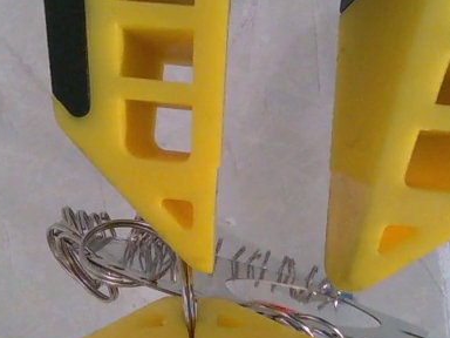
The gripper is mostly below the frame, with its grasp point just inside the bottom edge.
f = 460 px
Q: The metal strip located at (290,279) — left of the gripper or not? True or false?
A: False.
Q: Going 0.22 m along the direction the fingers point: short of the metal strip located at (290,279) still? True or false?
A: False.
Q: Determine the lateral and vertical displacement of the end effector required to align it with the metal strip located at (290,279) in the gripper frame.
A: 0.067 m right and 0.140 m down.
